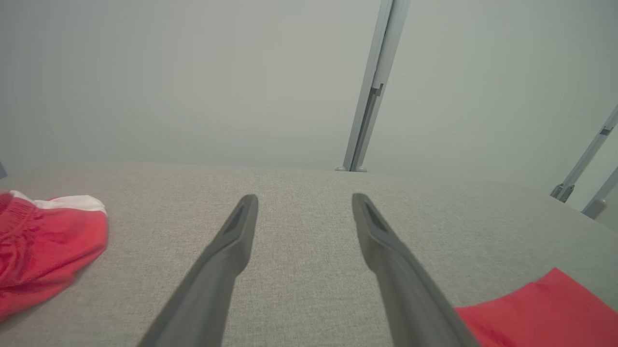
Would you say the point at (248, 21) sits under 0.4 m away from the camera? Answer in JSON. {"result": false}
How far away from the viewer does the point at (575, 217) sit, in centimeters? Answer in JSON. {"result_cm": 41.2}
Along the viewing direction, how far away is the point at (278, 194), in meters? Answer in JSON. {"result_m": 0.331}
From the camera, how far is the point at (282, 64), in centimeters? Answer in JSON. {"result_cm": 59.3}
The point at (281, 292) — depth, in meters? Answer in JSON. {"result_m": 0.199}
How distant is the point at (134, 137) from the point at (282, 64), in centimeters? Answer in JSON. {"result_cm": 41.9}
